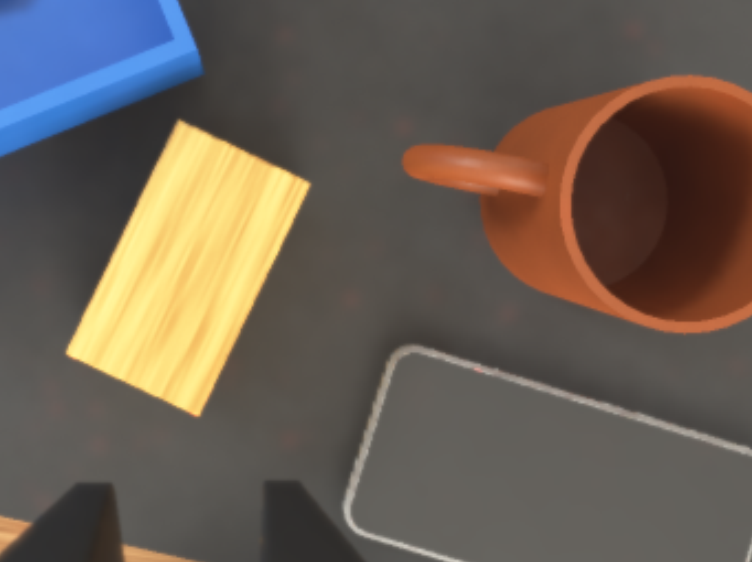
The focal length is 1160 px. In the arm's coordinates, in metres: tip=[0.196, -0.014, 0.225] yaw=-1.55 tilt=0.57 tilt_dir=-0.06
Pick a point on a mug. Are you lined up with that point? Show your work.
Mug: pixel (645, 201)
Where the gripper would land: (228, 287)
Error right in the picture ≈ 0.149 m
Error up in the picture ≈ 0.024 m
Picture right, in the arm's axes = (cos(yaw), sin(yaw)) = (cos(-1.55), sin(-1.55)) = (0.021, -1.000)
Picture up, in the arm's axes = (-sin(yaw), cos(yaw)) = (1.000, 0.021)
Move = error right * picture right + error up * picture up = 0.149 * (0.021, -1.000) + 0.024 * (1.000, 0.021) = (0.027, -0.148) m
Goal = tip + move = (0.196, -0.014) + (0.027, -0.148) = (0.223, -0.162) m
Distance to move = sqrt(0.027^2 + (-0.148)^2) = 0.150 m
Lined up (within 0.02 m)? 0.150 >= 0.02, so no
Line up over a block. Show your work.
Block: pixel (188, 267)
Where the gripper would land: (228, 287)
Error right in the picture ≈ -0.013 m
Error up in the picture ≈ 0.006 m
Picture right, in the arm's axes = (cos(yaw), sin(yaw)) = (cos(-1.55), sin(-1.55)) = (0.021, -1.000)
Picture up, in the arm's axes = (-sin(yaw), cos(yaw)) = (1.000, 0.021)
Move = error right * picture right + error up * picture up = -0.013 * (0.021, -1.000) + 0.006 * (1.000, 0.021) = (0.006, 0.013) m
Goal = tip + move = (0.196, -0.014) + (0.006, 0.013) = (0.202, -0.001) m
Distance to move = sqrt(0.006^2 + 0.013^2) = 0.014 m
Already lined up (within 0.02 m)? 0.014 < 0.02, so yes
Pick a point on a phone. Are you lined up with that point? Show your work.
Phone: pixel (559, 492)
Where the gripper would land: (228, 287)
Error right in the picture ≈ 0.115 m
Error up in the picture ≈ -0.078 m
Picture right, in the arm's axes = (cos(yaw), sin(yaw)) = (cos(-1.55), sin(-1.55)) = (0.021, -1.000)
Picture up, in the arm's axes = (-sin(yaw), cos(yaw)) = (1.000, 0.021)
Move = error right * picture right + error up * picture up = 0.115 * (0.021, -1.000) + (-0.078) * (1.000, 0.021) = (-0.076, -0.117) m
Goal = tip + move = (0.196, -0.014) + (-0.076, -0.117) = (0.120, -0.131) m
Distance to move = sqrt((-0.076)^2 + (-0.117)^2) = 0.140 m
Lined up (within 0.02 m)? 0.140 >= 0.02, so no
